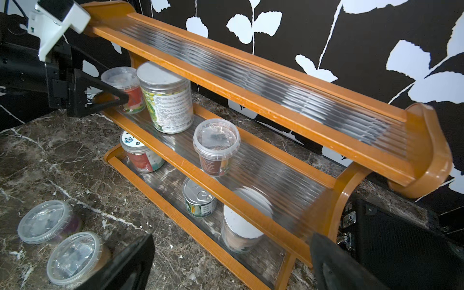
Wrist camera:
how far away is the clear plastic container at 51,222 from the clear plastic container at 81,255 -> around 9 cm
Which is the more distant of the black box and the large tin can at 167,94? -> the black box
